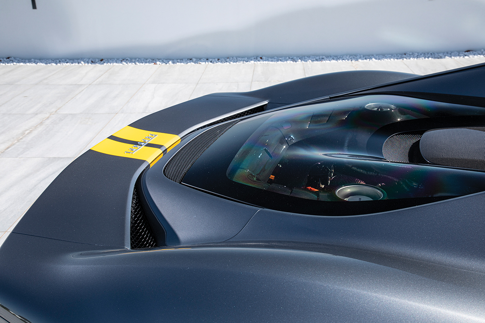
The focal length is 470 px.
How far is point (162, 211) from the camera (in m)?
1.29
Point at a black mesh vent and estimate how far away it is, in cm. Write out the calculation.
Location: (193, 151)
Endpoints: (165, 175), (238, 120)
Size in pixels = √((238 - 165)² + (175 - 120)²) = 91 px
True size ≈ 29.5 cm
Depth = focal length × true size / size in pixels = 470 × 29.5 / 91 = 152.4 cm
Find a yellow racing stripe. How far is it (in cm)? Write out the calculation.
Location: (138, 146)
Endpoints: (91, 149), (179, 142)
Size in pixels = √((179 - 91)² + (149 - 142)²) = 88 px
True size ≈ 30.5 cm
Depth = focal length × true size / size in pixels = 470 × 30.5 / 88 = 162.9 cm
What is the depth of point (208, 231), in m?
1.23
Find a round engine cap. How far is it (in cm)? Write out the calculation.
Location: (359, 193)
Endpoints: (335, 192), (383, 194)
Size in pixels = √((383 - 335)² + (194 - 192)²) = 48 px
True size ≈ 12.6 cm
Depth = focal length × true size / size in pixels = 470 × 12.6 / 48 = 123.4 cm
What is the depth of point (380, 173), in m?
1.24
